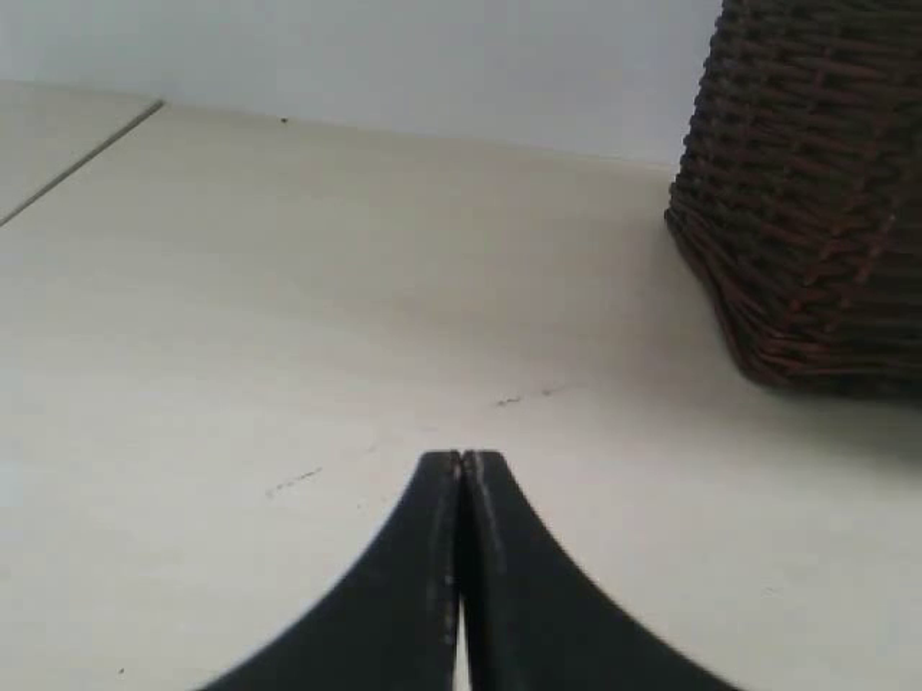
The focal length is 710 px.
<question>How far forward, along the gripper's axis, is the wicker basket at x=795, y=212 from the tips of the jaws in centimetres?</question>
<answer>around 29.3 cm</answer>
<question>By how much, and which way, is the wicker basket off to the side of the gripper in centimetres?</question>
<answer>18.7 cm right</answer>
